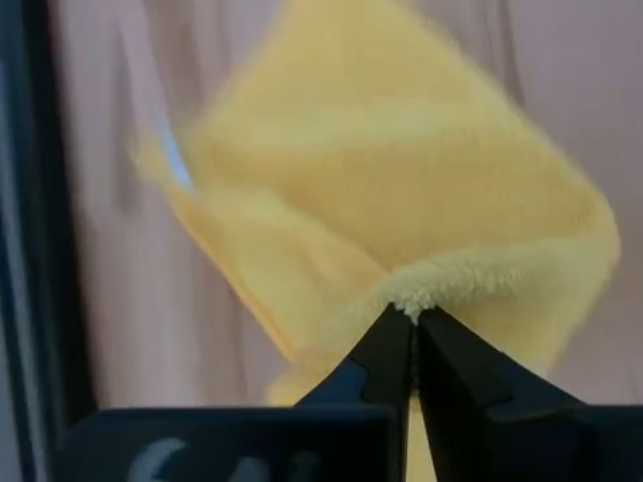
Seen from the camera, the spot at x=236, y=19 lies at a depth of 21.8 centimetres.
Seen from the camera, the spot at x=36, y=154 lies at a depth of 25.5 centimetres.
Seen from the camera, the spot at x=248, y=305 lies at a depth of 21.3 centimetres.
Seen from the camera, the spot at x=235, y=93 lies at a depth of 21.7 centimetres.
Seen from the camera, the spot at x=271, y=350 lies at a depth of 21.3 centimetres.
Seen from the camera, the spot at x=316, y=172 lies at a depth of 19.8 centimetres.
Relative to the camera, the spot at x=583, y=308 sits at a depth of 15.3 centimetres.
